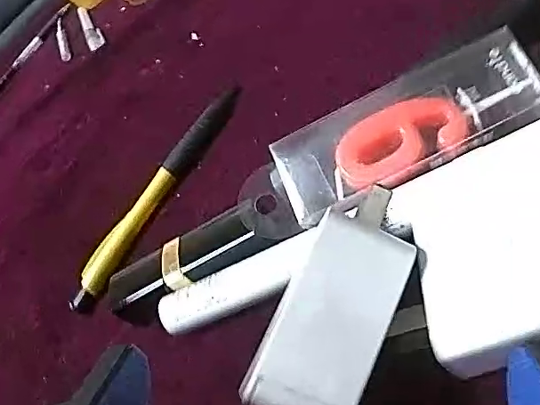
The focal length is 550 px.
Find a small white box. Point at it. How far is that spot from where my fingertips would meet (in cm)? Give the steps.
Where the fingertips would meet: pixel (330, 352), depth ≈ 12.9 cm
Small white box: pixel (328, 321), depth ≈ 11.8 cm
Ahead = object depth − fingertip depth = 11.8 − 12.9 = -1.1 cm
Right of the fingertips ≈ -0.1 cm
Down from the fingertips ≈ -1.0 cm
Straight-line distance = √(ahead² + right² + down²) = √((-1.1)² + (-0.1)² + (-1.0)²) = 1.5 cm
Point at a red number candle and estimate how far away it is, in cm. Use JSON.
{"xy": [408, 143], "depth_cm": 16.5}
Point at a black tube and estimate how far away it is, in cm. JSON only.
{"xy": [195, 259], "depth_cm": 18.7}
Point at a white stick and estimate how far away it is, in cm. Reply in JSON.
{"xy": [221, 299], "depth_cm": 17.7}
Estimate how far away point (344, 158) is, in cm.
17.2
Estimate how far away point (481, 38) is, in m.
0.165
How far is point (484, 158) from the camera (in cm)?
13.9
